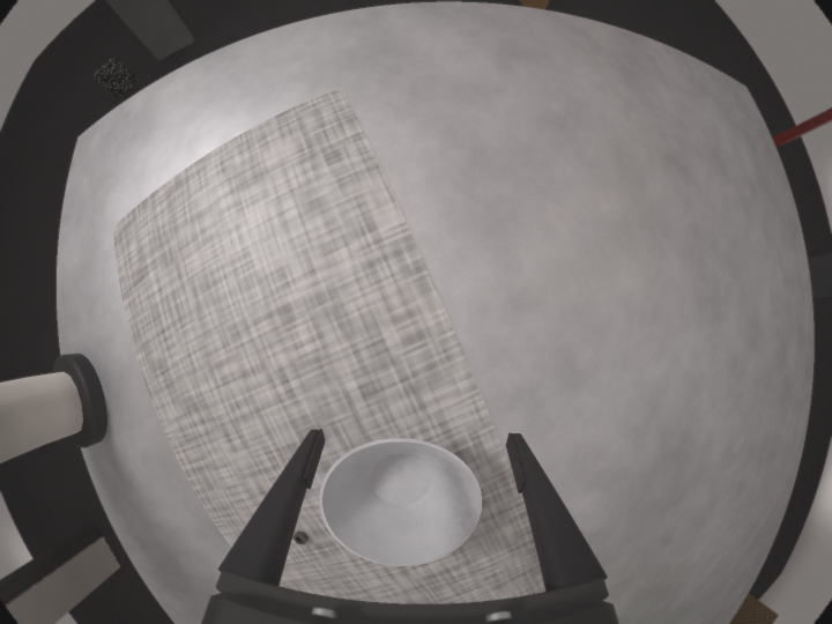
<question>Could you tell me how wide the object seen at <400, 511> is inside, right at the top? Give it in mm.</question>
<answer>About 83 millimetres</answer>
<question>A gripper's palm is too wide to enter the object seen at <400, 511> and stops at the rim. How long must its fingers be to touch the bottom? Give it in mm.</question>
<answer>About 35 millimetres</answer>
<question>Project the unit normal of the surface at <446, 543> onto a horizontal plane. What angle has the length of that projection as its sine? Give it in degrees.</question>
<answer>About 63°</answer>
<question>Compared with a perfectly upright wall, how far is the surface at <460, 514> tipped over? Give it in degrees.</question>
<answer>About 31°</answer>
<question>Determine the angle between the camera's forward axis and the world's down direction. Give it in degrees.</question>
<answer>About 3°</answer>
